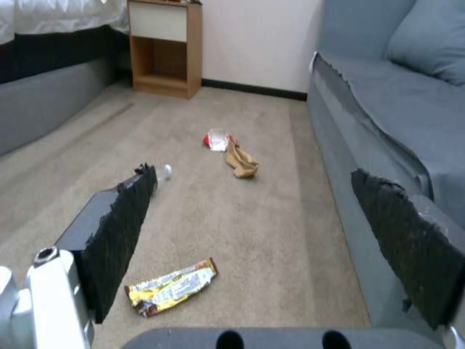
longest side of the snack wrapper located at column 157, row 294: 18.8cm
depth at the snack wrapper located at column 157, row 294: 51.1cm
